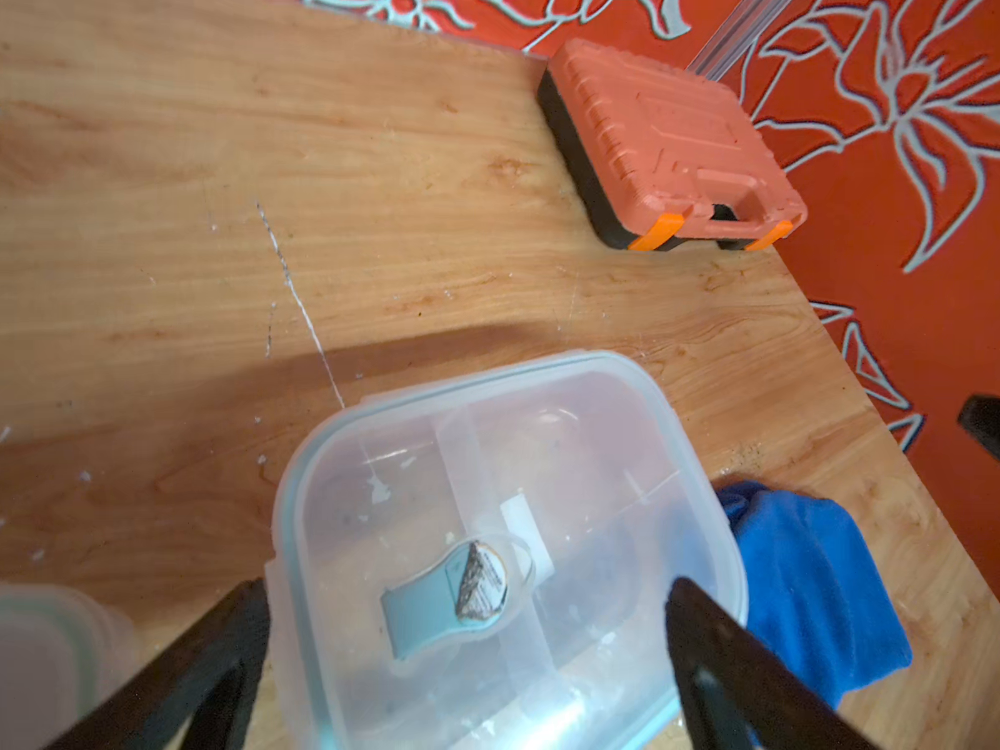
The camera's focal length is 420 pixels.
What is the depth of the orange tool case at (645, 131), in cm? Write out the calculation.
Actual size: about 20.4 cm
Edges: (588, 42), (714, 239)
Apparent size = sqrt((714 - 588)^2 + (239 - 42)^2) = 234 px
Distance from the camera = focal length * actual size / apparent size = 420 * 20.4 / 234 = 36.6 cm
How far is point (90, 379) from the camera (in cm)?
18.4
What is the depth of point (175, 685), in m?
0.067
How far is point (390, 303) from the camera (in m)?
0.261
